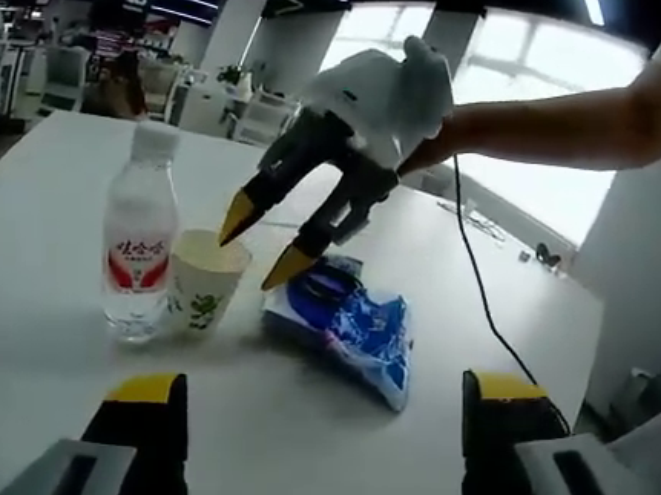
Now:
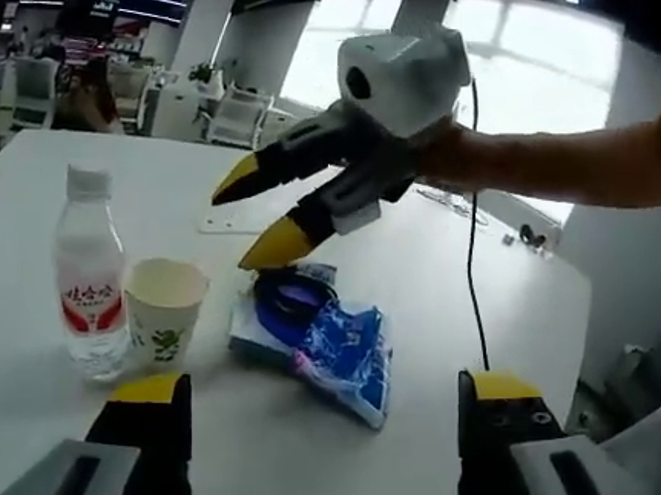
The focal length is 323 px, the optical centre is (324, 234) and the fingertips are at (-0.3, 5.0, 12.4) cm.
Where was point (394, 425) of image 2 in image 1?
[414, 411]
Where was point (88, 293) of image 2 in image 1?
[139, 248]
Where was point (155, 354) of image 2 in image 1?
[191, 320]
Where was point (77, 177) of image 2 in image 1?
[145, 135]
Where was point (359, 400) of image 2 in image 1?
[384, 378]
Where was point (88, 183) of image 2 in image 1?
[156, 141]
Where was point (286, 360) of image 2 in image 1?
[316, 337]
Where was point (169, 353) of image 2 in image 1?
[204, 320]
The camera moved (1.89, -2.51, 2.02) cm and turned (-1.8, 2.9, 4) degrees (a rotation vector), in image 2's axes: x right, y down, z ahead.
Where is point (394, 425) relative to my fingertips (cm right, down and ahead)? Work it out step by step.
Match in image 1: (414, 411)
Lens distortion: too large to triangulate
Depth ≈ 27.2 cm
Right of the camera ≈ 6.9 cm
Down from the camera ≈ 18.8 cm
Offset = (right, down, depth) - fingertips = (6.9, 18.8, 27.2) - (-0.3, 5.0, 12.4) = (7.2, 13.8, 14.8) cm
Between the fingers? no
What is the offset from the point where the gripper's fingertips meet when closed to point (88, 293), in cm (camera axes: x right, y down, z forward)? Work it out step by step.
Match in image 1: (139, 248)
Lens distortion: too large to triangulate
Depth ≈ 16.3 cm
Right of the camera ≈ -15.1 cm
Down from the camera ≈ 3.8 cm
Offset = (right, down, depth) - fingertips = (-15.1, 3.8, 16.3) - (-0.3, 5.0, 12.4) = (-14.8, -1.2, 3.9) cm
Between the fingers? no
